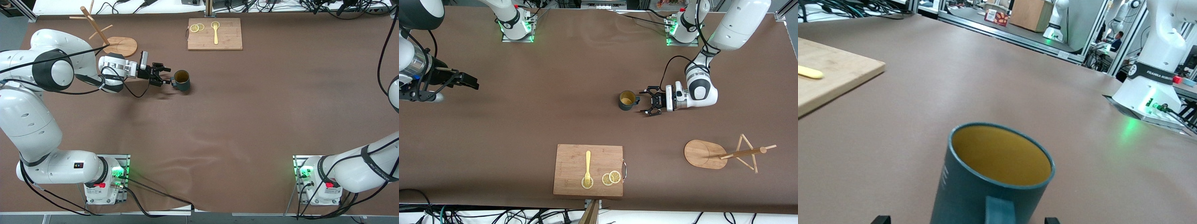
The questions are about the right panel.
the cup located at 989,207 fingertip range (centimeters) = 2.5
